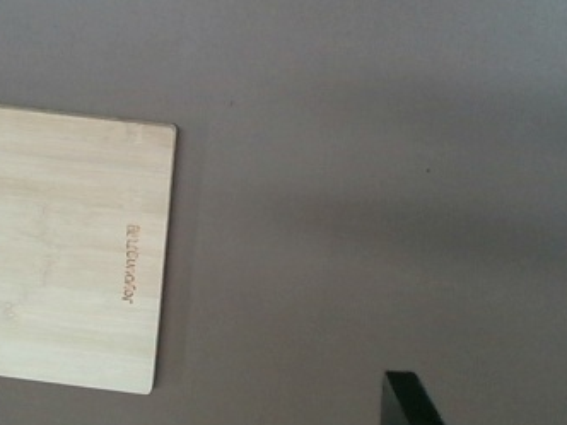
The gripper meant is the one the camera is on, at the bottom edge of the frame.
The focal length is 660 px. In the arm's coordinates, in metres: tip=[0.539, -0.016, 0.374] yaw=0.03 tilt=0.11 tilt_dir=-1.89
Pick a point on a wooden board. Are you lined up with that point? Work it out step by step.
Wooden board: pixel (12, 226)
Spot straight below the gripper: (234, 143)
Gap right in the picture ~ -0.183 m
Gap up in the picture ~ -0.066 m
Picture right, in the arm's axes = (cos(yaw), sin(yaw)) = (cos(0.03), sin(0.03)) = (1.000, 0.030)
Picture up, in the arm's axes = (-sin(yaw), cos(yaw)) = (-0.030, 1.000)
Move = gap right * picture right + gap up * picture up = -0.183 * (1.000, 0.030) + (-0.066) * (-0.030, 1.000) = (-0.181, -0.071) m
Goal = tip + move = (0.539, -0.016) + (-0.181, -0.071) = (0.358, -0.087) m
Length of the move = sqrt((-0.181)**2 + (-0.071)**2) = 0.194 m
Lined up (within 0.02 m)? 0.194 >= 0.02, so no
